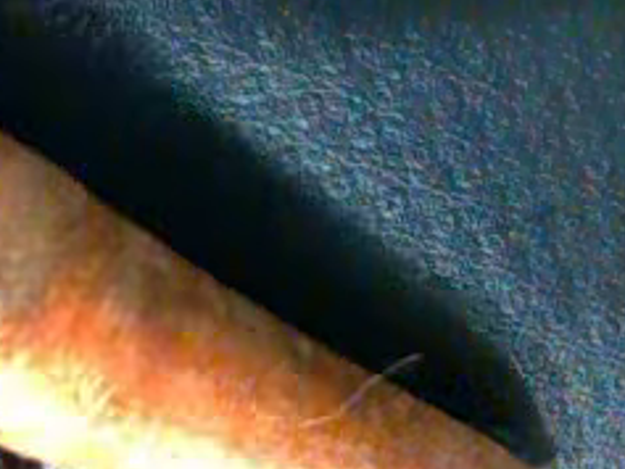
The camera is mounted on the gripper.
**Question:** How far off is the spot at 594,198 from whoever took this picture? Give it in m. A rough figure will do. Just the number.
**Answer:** 0.10

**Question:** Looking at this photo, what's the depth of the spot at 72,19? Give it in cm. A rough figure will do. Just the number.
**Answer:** 9

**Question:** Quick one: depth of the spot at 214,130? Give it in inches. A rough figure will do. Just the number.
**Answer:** 4

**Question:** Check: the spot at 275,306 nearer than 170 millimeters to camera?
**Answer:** yes

